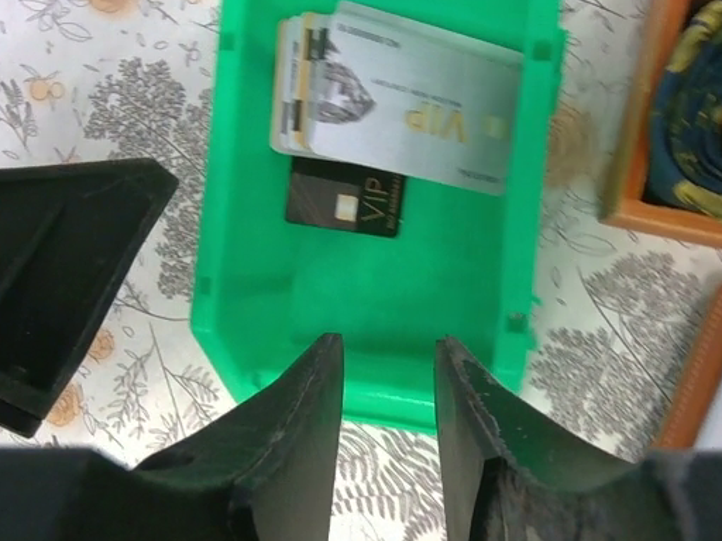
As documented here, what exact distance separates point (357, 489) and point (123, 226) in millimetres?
176

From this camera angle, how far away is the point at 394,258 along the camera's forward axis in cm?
28.4

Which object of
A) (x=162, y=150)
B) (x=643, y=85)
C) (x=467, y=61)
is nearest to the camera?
(x=643, y=85)

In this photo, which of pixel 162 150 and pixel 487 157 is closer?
pixel 487 157

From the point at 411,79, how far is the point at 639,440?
0.181 metres

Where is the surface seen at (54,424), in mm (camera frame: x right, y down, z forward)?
(-163, 82, 331)

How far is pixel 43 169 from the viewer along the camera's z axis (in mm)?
163

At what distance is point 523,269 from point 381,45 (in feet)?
0.341

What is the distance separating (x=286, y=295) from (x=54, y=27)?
0.195 m

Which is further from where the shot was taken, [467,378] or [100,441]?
[100,441]

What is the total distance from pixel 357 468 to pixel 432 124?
16.3cm

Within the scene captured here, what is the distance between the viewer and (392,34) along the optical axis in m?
0.234

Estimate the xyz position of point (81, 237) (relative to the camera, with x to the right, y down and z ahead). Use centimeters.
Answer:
(-7.5, -0.9, 16.8)

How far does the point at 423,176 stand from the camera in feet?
0.794

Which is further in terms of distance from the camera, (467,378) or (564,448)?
(467,378)

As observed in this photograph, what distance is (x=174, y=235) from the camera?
31.3 cm

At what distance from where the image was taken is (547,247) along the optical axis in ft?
0.879

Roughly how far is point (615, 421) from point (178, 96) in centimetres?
26.0

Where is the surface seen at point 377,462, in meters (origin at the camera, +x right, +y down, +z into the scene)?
(0.008, 0.091, 0.288)

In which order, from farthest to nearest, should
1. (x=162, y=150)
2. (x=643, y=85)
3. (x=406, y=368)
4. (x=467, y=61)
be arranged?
(x=162, y=150) > (x=406, y=368) > (x=467, y=61) > (x=643, y=85)

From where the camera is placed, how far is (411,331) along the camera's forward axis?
0.283 meters

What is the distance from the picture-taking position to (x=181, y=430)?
313 millimetres

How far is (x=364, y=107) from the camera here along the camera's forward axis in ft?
0.761
